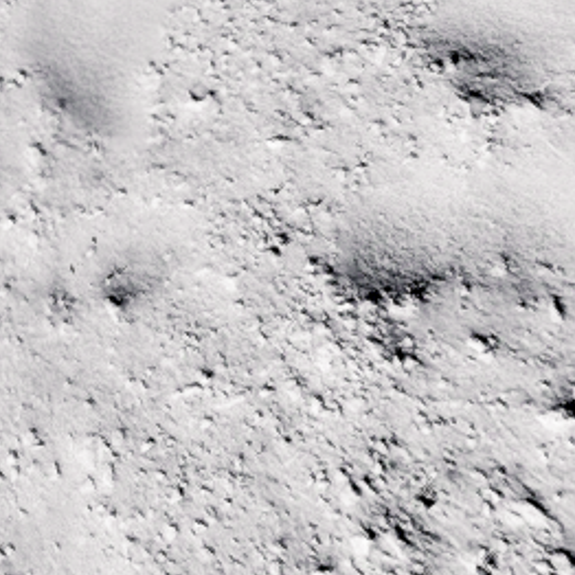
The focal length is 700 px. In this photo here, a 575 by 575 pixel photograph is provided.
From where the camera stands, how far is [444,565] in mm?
2815

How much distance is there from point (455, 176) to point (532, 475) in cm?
126

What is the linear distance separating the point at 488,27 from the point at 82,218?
231cm

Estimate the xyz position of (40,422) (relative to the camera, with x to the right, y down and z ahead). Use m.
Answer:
(-1.30, 0.69, 3.61)

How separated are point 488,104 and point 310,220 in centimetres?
95

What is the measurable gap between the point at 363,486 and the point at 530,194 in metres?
1.40

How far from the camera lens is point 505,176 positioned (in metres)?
3.10

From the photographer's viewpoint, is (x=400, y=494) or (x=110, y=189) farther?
(x=110, y=189)

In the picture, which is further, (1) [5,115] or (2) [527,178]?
(1) [5,115]

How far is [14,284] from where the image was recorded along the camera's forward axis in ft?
12.8

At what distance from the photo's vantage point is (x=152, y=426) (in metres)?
3.38

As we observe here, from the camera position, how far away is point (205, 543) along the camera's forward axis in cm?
315

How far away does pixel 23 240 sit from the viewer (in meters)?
3.97

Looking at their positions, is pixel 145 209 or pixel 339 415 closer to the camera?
pixel 339 415

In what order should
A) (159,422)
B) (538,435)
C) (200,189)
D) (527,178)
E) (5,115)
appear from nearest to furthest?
(538,435), (527,178), (159,422), (200,189), (5,115)

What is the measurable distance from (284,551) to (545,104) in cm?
221

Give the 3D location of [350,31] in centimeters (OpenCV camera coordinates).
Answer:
(31, -132, 354)

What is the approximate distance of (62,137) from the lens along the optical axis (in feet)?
13.3

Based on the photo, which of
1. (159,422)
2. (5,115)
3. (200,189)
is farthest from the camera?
(5,115)

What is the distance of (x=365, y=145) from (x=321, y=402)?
1214mm

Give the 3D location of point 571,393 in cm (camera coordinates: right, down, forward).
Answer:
(105, 38, 282)

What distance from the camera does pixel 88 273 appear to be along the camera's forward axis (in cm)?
374

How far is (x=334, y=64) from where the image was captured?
11.6ft
